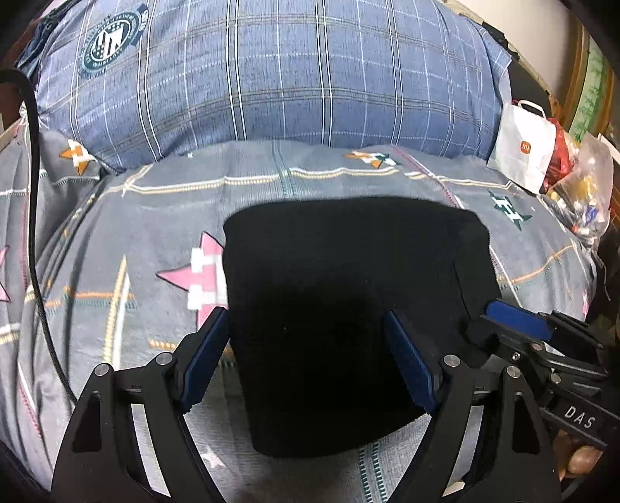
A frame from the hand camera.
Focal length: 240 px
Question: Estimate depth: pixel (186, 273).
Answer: Looks like 0.177 m.

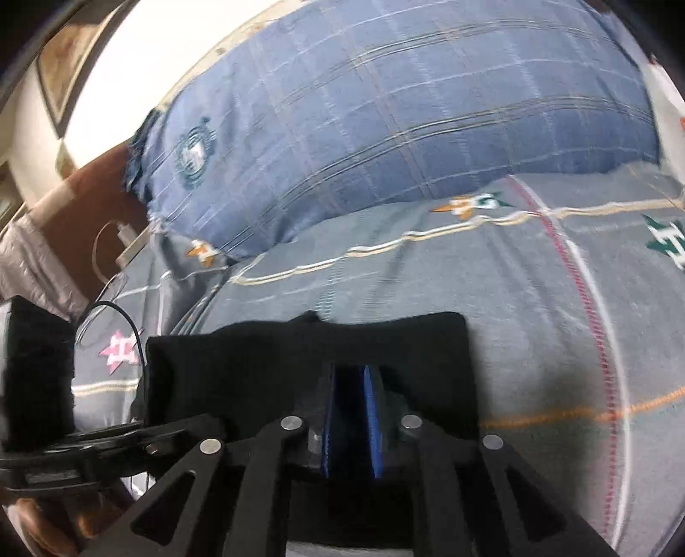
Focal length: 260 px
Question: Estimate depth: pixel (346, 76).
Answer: Looks like 0.305 m.

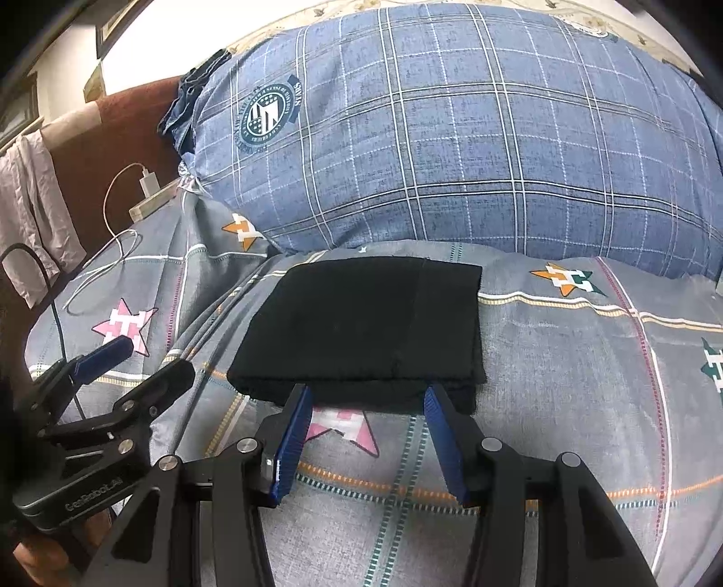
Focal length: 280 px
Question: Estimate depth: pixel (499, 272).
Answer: Looks like 0.315 m.

